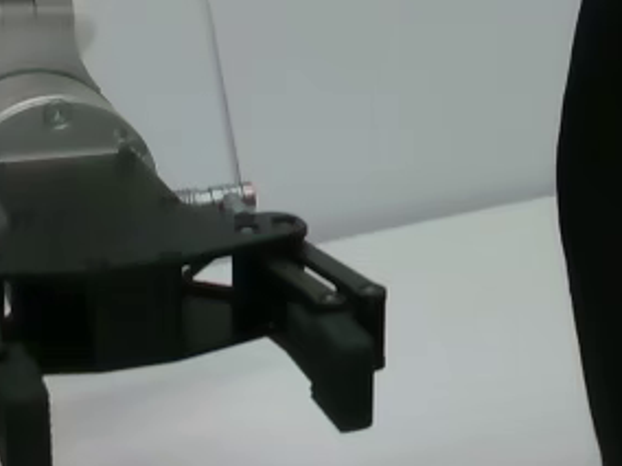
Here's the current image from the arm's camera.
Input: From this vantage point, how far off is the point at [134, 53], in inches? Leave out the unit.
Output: 31.9
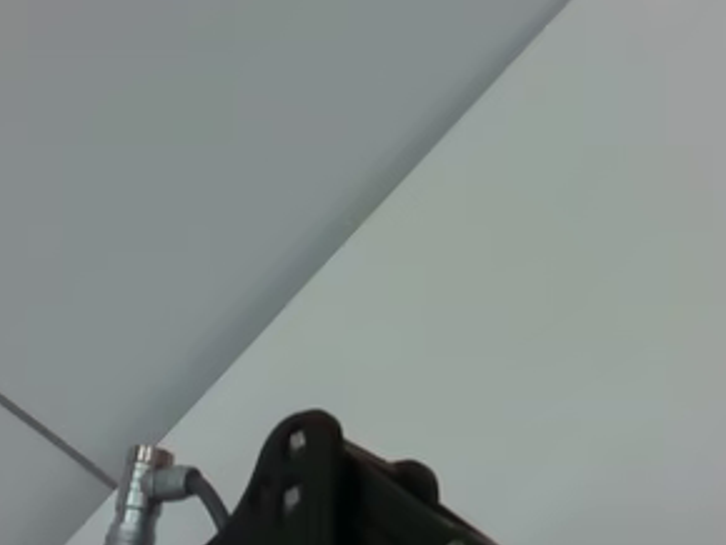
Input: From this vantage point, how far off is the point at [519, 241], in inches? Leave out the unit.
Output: 25.5
